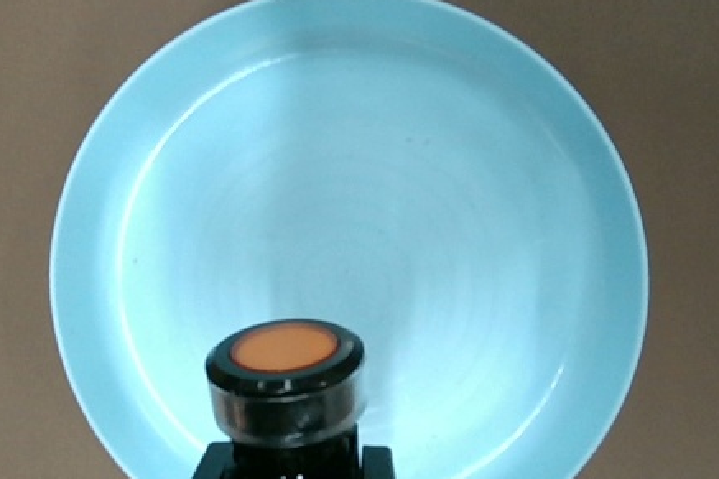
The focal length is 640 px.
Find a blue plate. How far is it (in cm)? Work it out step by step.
Location: (356, 157)
Opposite edges: (57, 216), (646, 296)
Span in the image = √((646 − 57)² + (296 − 216)²) = 594 px
Physical span ≈ 18.3 cm
Depth = focal length × physical span ÷ span in the image = 640 × 18.3 ÷ 594 = 19.7 cm
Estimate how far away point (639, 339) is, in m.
0.192
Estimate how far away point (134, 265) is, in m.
0.212
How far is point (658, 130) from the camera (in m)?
0.202
